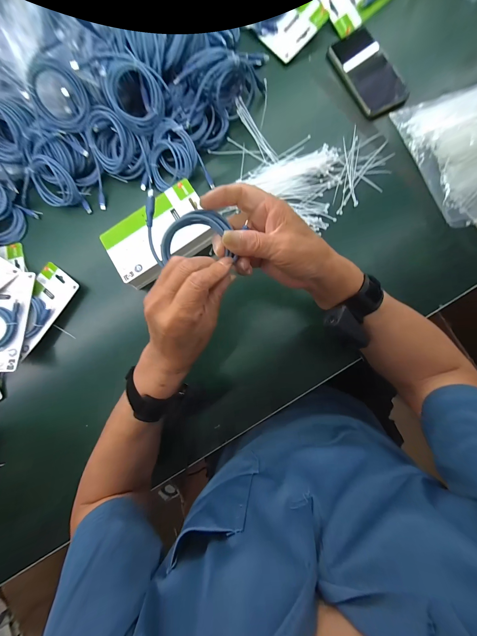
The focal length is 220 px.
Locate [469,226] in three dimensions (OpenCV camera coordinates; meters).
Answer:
(0.370, -0.146, 0.347)

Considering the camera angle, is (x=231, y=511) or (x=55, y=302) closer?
(x=231, y=511)

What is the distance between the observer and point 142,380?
257 mm

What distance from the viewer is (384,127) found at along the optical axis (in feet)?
1.24

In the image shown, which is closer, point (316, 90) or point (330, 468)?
point (330, 468)

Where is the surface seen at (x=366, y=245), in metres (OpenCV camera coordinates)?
(0.276, -0.156, 0.466)

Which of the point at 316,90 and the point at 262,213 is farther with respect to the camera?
the point at 316,90

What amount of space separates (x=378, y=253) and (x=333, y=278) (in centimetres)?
29.4

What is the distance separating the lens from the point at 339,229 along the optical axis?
49.2 cm

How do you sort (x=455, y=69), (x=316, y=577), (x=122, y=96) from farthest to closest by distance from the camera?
1. (x=455, y=69)
2. (x=122, y=96)
3. (x=316, y=577)

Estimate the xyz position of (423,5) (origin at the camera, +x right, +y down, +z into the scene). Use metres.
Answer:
(0.357, -0.601, 0.418)

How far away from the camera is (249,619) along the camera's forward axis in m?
0.14

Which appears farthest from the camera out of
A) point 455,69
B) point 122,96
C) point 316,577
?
point 455,69

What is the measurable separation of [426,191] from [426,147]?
0.07m

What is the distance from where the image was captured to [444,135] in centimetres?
34.5

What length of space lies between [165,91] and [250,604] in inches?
24.40

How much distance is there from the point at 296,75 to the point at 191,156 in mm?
258

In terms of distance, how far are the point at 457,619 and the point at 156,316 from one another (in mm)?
252

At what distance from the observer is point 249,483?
24.7cm

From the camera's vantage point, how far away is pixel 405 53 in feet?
1.52

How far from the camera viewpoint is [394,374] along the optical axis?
0.983ft

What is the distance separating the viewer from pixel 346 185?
37.2cm

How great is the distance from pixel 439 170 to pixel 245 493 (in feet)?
1.78
